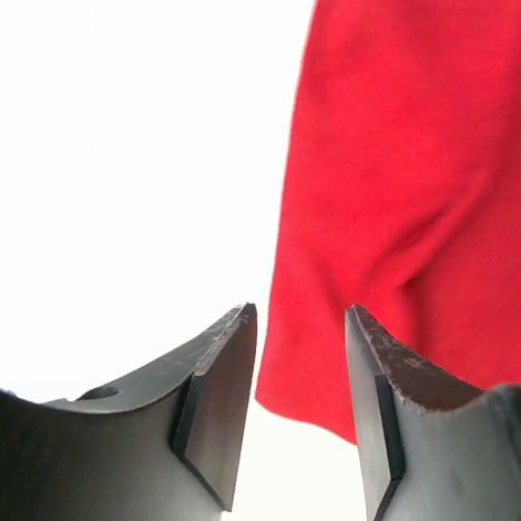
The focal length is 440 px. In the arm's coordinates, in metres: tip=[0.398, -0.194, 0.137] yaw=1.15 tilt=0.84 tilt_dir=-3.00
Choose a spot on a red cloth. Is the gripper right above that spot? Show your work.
Red cloth: at (474, 185)
Spot straight below the gripper: (407, 253)
Error right in the picture ≈ 0.034 m
Error up in the picture ≈ 0.039 m
Picture right, in the arm's axes = (cos(yaw), sin(yaw)) = (cos(1.15), sin(1.15)) = (0.408, 0.913)
Picture up, in the arm's axes = (-sin(yaw), cos(yaw)) = (-0.913, 0.408)
Move = error right × picture right + error up × picture up = 0.034 × (0.408, 0.913) + 0.039 × (-0.913, 0.408) = (-0.022, 0.047) m
Goal = tip + move = (0.398, -0.194) + (-0.022, 0.047) = (0.376, -0.147) m
Length of the move = √((-0.022)² + 0.047²) = 0.052 m
Lined up (within 0.02 m)? 0.052 ≥ 0.02, so no
